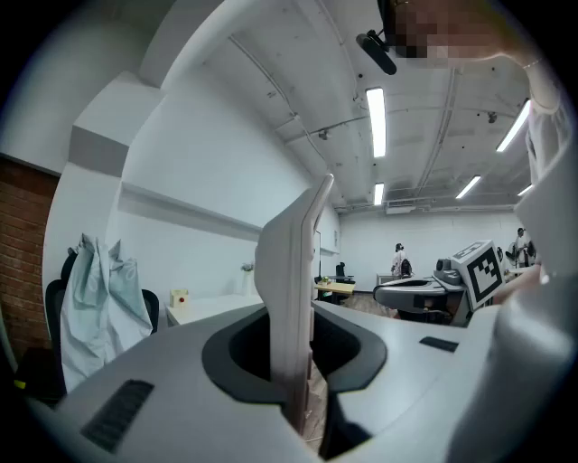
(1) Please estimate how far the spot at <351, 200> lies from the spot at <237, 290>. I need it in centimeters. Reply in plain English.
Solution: Straight-line distance, the spot at <351, 200> to the spot at <237, 290>: 466 centimeters.
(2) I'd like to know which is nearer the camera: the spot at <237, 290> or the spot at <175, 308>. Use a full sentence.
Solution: Checking the spot at <237, 290> against the spot at <175, 308>, the one with less depth is the spot at <175, 308>.
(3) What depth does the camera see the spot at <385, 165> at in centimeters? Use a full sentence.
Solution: The spot at <385, 165> is at a depth of 286 centimeters.
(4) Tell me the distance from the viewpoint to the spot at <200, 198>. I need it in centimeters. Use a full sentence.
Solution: The spot at <200, 198> has a depth from the camera of 96 centimeters.
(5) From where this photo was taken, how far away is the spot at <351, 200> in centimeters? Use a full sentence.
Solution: Seen from the camera, the spot at <351, 200> lies at a depth of 461 centimeters.
